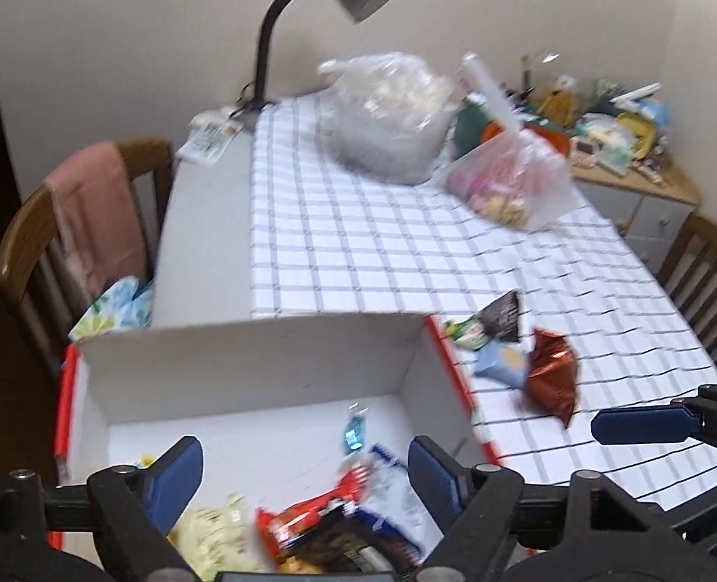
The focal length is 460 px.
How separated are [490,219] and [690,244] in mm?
881

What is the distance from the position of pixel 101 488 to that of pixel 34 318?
1.998 ft

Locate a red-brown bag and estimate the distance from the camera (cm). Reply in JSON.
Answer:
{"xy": [550, 380], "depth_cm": 42.6}

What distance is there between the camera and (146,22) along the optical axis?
0.795 metres

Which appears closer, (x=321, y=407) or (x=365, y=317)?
(x=365, y=317)

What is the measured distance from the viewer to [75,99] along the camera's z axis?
850 mm

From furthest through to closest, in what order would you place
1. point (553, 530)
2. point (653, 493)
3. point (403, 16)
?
point (403, 16) > point (653, 493) > point (553, 530)

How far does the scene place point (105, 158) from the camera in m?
0.661

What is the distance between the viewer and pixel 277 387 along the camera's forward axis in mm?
378

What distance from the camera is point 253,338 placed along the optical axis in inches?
13.20

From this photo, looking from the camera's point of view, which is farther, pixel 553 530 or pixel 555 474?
pixel 555 474

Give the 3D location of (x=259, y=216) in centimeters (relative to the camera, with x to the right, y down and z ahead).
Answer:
(-13.5, -10.5, 61.9)

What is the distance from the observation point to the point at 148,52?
0.840m

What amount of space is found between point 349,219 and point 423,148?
0.196 metres

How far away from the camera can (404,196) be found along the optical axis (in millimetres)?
737

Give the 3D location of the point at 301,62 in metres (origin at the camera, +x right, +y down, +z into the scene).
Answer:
(-0.116, -0.528, 0.956)

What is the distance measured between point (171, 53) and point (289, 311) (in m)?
0.741

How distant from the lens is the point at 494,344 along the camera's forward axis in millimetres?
488
